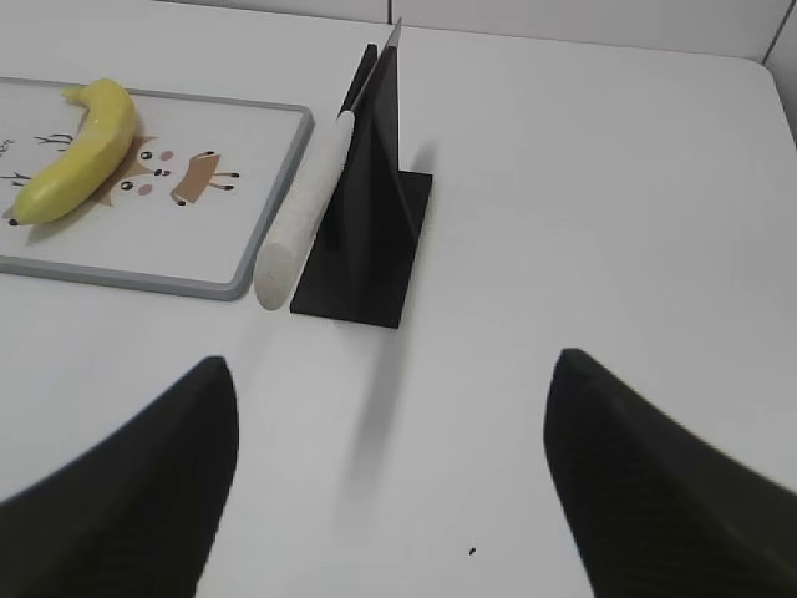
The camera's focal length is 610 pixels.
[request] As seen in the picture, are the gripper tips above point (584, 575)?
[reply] Yes.
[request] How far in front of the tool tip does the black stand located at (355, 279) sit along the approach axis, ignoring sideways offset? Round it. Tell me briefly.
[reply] About 0.26 m, forward only.
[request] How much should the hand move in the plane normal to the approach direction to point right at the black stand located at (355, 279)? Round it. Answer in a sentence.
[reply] Move 0.02 m to the left and 0.09 m down.
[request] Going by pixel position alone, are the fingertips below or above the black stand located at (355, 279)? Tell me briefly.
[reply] The fingertips appear below the black stand located at (355, 279) in the photo.
